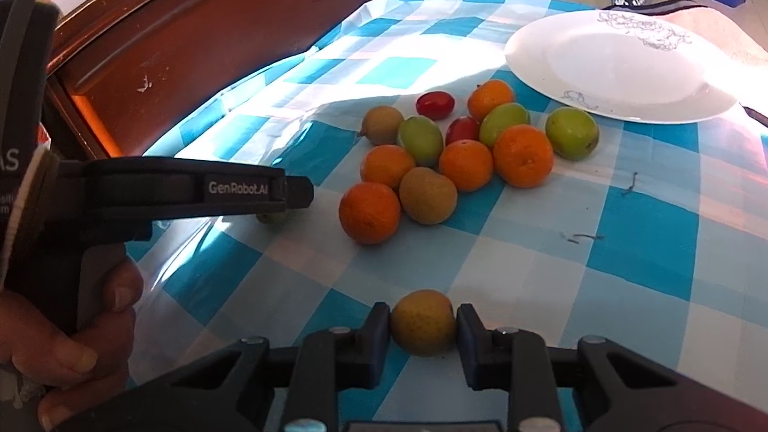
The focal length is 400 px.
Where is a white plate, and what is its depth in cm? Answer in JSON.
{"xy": [619, 74], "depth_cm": 27.4}
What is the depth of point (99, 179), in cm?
8.9
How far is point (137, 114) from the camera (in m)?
0.283
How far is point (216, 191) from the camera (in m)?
0.123
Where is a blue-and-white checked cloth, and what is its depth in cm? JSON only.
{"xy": [667, 245], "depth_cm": 17.4}
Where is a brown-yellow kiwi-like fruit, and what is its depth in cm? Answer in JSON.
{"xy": [425, 322], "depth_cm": 13.2}
